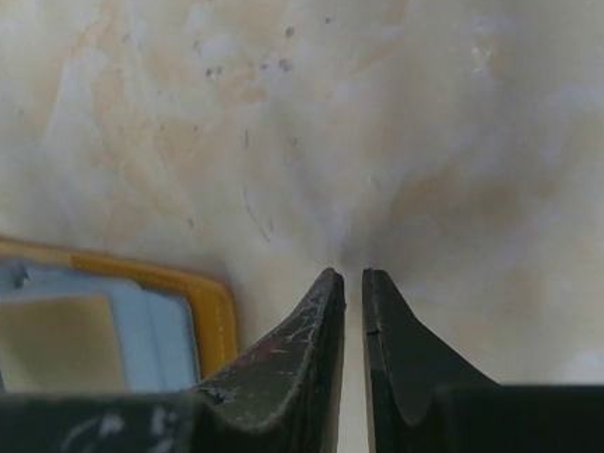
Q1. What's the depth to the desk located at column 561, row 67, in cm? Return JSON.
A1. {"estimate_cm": 11.6}

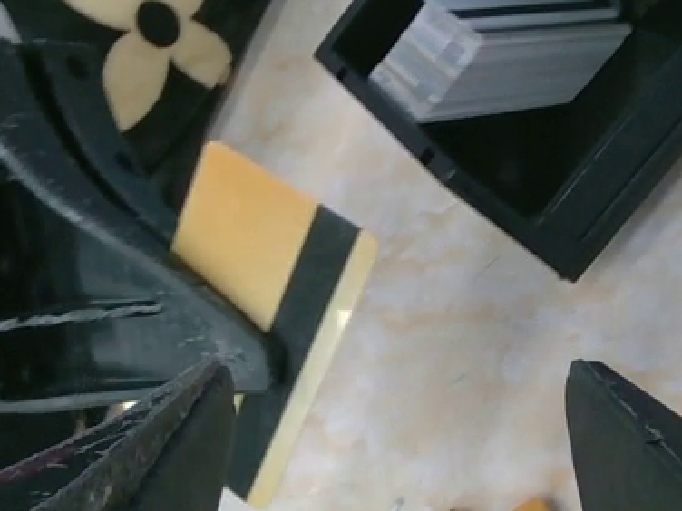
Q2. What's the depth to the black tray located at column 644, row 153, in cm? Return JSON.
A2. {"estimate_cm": 29.6}

